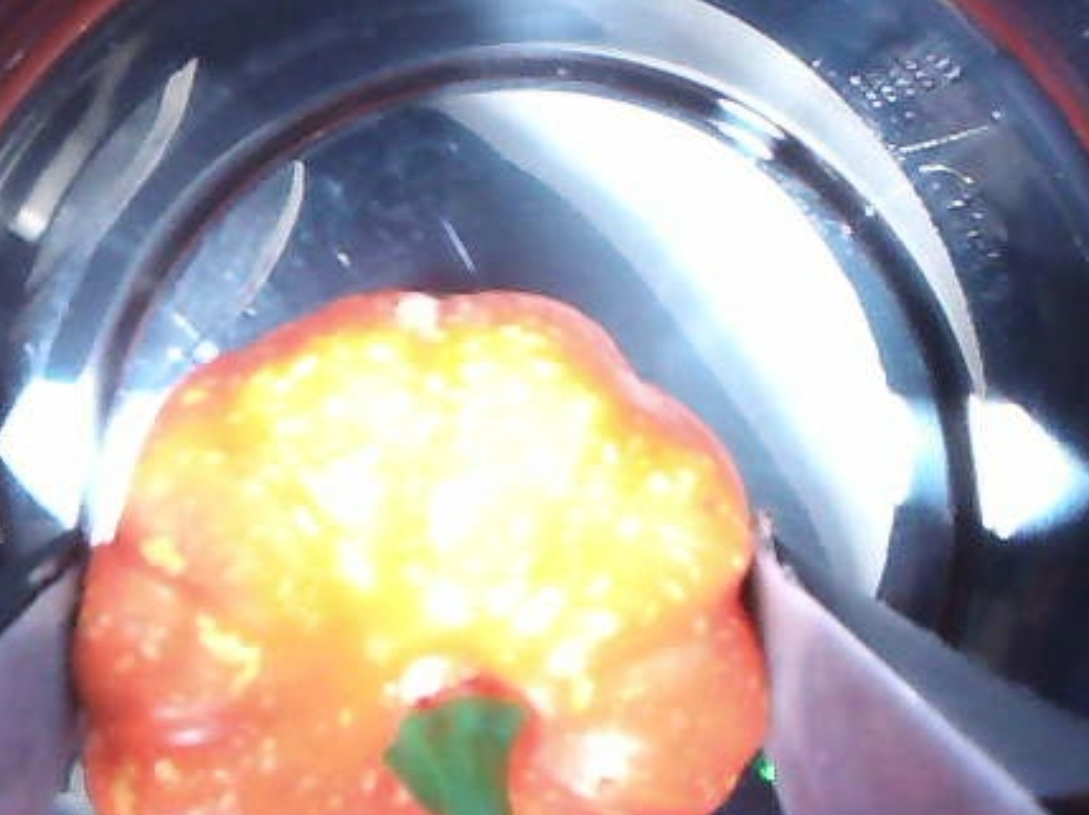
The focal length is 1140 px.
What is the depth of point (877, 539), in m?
0.19
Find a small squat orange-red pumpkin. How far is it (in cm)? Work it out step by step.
Position in the image: (425, 575)
Endpoints: (82, 622), (752, 622)
Span in pixels = 752 - 82 = 670 px
Real span ~ 6.7 cm
Distance from the camera = focal length * real span / span in pixels = 1140 * 6.7 / 670 = 11.4 cm
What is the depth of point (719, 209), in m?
0.19
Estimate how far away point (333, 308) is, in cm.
12.0
